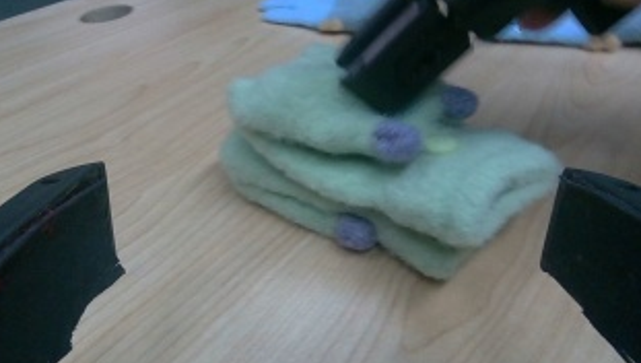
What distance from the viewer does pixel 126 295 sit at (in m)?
0.157

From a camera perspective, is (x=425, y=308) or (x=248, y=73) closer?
(x=425, y=308)

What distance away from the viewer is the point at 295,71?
0.556ft

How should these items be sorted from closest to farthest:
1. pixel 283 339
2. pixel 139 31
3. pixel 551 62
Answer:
pixel 283 339 → pixel 551 62 → pixel 139 31

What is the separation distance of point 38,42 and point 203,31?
0.475ft

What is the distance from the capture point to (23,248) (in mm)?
63

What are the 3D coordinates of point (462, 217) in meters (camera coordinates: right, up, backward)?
(0.043, -0.011, -0.142)

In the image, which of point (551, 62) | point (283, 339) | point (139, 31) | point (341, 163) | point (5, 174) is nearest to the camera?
point (283, 339)

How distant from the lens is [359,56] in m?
0.169

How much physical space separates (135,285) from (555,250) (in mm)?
136

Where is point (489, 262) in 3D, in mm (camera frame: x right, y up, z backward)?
(60, -29, -165)

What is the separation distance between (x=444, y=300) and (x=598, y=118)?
0.479 ft

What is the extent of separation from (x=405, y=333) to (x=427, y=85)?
0.081 meters

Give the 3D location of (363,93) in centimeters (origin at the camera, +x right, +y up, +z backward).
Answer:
(1.5, 3.0, -15.6)

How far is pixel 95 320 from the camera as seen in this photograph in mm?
149

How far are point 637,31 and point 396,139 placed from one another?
0.759 feet

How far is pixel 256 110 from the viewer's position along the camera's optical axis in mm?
163

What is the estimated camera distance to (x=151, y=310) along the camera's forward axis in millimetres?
152

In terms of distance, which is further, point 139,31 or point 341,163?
point 139,31

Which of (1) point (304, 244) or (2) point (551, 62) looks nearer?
(1) point (304, 244)

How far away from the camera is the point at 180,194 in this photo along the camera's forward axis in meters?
0.199

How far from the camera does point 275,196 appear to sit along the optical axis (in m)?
0.183

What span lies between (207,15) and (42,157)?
0.703ft
